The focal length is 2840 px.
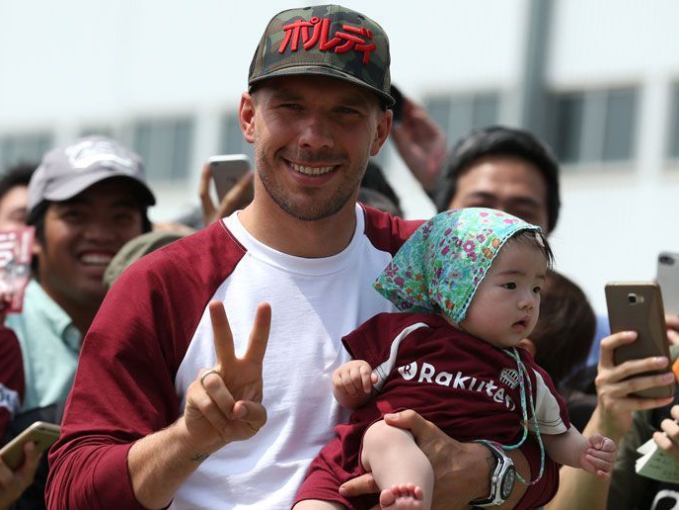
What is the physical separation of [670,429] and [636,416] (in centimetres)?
108

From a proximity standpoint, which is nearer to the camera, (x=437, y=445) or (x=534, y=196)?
(x=437, y=445)

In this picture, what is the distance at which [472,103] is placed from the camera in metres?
48.6

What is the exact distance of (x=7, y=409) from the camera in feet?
33.8

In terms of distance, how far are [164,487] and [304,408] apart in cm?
67

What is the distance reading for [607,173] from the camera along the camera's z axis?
47848 mm

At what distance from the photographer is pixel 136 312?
24.6 ft

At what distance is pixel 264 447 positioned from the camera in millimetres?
7568

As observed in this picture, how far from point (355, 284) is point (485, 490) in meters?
0.73

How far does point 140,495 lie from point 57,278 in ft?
16.4

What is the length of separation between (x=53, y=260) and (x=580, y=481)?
10.6 ft

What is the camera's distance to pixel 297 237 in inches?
310

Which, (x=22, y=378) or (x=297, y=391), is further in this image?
(x=22, y=378)

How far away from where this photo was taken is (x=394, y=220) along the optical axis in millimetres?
8538

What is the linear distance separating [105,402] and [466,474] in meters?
0.98

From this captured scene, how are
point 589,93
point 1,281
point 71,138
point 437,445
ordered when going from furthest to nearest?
point 71,138, point 589,93, point 1,281, point 437,445

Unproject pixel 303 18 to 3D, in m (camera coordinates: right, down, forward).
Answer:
(-0.10, -0.64, 7.72)

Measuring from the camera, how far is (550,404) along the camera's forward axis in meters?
8.02

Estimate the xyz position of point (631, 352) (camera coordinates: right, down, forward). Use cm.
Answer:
(93, 31, 901)

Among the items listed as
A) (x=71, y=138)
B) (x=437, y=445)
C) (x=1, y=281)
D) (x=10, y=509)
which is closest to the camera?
(x=437, y=445)

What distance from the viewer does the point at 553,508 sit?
9.76 m

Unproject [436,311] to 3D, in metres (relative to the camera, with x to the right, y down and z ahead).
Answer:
(0.27, 0.16, 7.98)

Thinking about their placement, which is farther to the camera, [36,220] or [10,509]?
[36,220]
